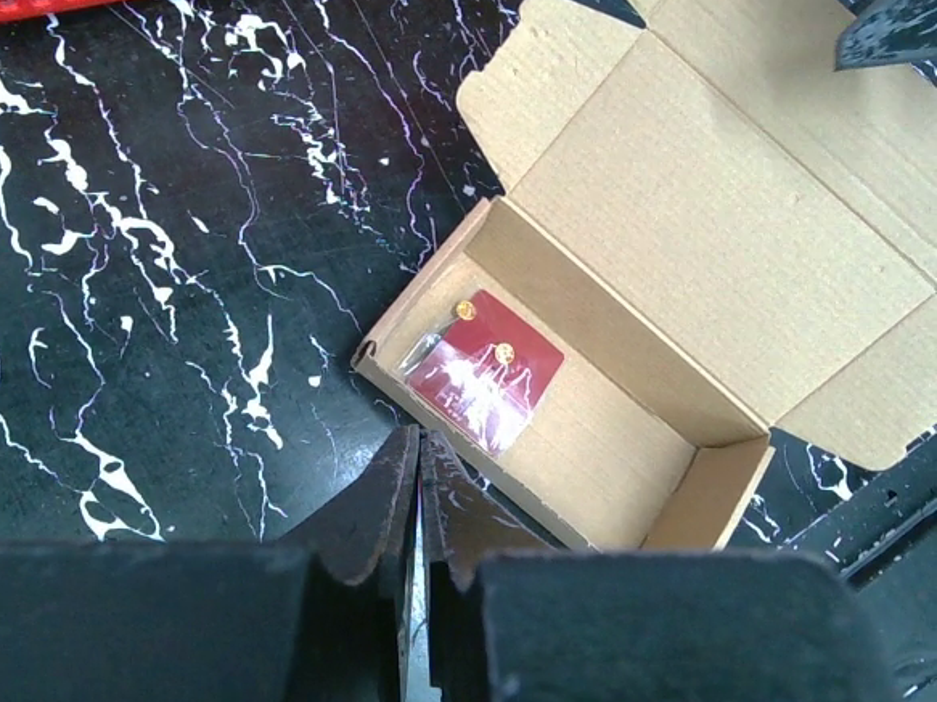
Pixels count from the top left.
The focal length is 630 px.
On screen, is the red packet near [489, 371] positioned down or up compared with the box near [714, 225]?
down
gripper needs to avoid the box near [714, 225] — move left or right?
left
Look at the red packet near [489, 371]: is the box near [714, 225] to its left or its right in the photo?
right
